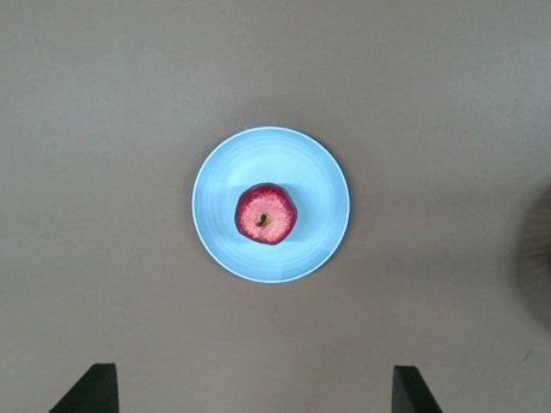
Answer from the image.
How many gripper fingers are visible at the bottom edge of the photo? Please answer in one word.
Two
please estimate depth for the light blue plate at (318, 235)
Approx. 60.1 cm
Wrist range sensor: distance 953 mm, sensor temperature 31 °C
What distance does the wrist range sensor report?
953 mm
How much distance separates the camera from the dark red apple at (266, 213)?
Approx. 53.1 cm
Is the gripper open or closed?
The gripper is open.
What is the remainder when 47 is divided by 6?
The remainder is 5.
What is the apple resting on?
The apple is resting on a light blue plate.
